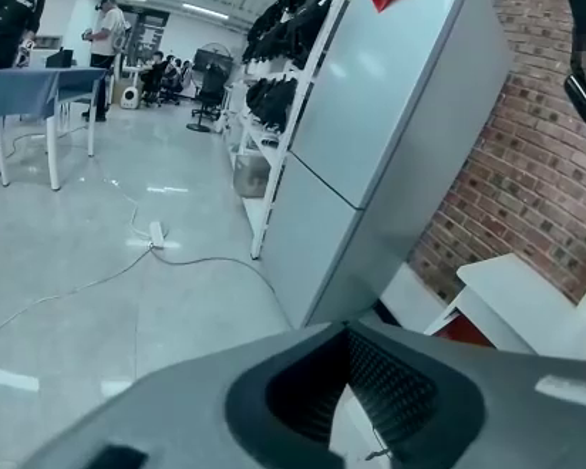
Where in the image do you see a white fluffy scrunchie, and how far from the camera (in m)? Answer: not visible
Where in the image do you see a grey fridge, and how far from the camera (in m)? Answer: (376, 131), 0.524m
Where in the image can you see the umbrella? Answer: not found
